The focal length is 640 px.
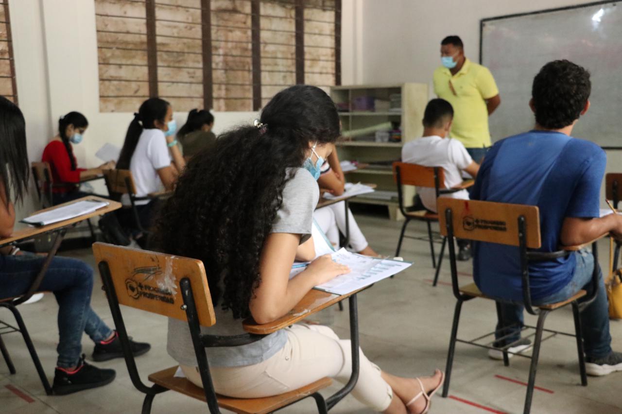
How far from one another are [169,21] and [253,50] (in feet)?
3.18

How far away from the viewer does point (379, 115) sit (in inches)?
274

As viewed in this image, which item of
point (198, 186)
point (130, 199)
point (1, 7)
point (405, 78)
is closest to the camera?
point (198, 186)

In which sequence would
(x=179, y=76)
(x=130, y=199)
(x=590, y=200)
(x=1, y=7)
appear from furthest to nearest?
(x=179, y=76) → (x=1, y=7) → (x=130, y=199) → (x=590, y=200)

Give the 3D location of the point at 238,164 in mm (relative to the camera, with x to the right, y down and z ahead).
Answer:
(-164, -96, 1460)

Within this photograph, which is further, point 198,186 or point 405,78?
point 405,78

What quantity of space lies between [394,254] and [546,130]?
9.06 ft

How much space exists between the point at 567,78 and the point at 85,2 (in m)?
4.28

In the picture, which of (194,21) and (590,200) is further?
(194,21)

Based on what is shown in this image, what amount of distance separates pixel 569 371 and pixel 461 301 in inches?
23.2

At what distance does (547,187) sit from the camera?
2.21 meters

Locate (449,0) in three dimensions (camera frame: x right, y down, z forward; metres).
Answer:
(1.40, -2.08, 6.48)

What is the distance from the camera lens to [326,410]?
1.57 m

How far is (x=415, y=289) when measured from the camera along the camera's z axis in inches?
155

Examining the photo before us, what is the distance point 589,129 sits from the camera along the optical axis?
5602mm

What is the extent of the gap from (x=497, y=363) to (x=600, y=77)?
3.65m

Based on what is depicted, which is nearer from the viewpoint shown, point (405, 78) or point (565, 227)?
point (565, 227)

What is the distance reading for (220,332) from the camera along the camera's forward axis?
1521mm

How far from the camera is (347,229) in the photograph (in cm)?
389

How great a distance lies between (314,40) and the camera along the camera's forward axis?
7.05m

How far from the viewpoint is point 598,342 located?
8.41ft

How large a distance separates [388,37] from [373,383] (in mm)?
5863

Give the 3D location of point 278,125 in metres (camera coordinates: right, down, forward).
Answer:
(-0.08, -0.20, 1.56)
